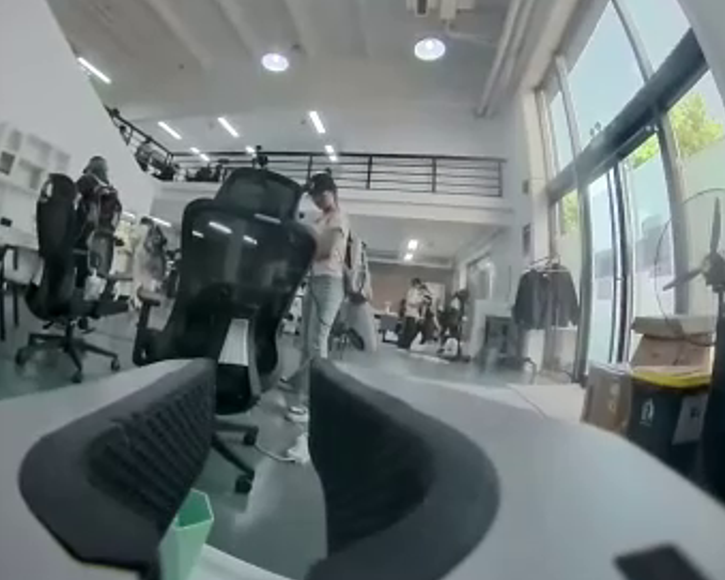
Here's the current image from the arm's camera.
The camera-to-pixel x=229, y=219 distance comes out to 103.1 centimeters.
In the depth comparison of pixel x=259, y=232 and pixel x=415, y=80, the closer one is pixel x=259, y=232.
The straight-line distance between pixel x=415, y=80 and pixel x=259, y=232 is 328.3 centimeters.
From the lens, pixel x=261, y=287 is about 114.1 centimeters away.
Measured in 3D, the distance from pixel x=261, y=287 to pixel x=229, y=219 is 27.5 centimeters.
